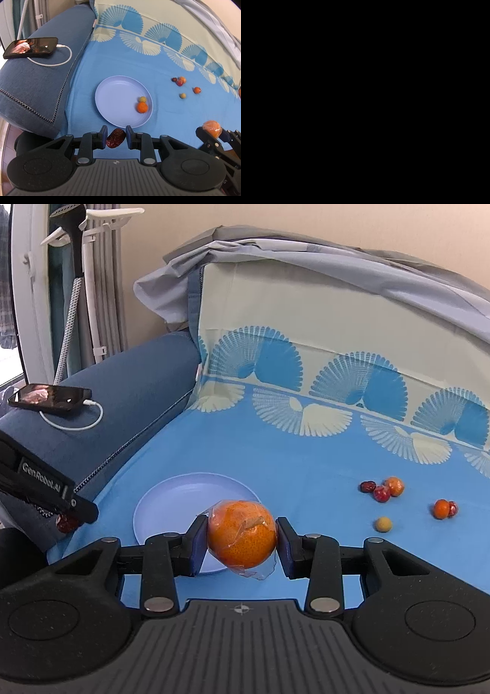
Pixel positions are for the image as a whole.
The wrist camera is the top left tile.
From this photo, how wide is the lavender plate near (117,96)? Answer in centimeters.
Approx. 20 centimeters.
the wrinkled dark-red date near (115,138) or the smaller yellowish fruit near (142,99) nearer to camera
The wrinkled dark-red date.
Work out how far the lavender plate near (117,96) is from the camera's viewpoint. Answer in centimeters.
Approx. 39 centimeters.
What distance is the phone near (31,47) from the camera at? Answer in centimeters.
Approx. 20 centimeters.
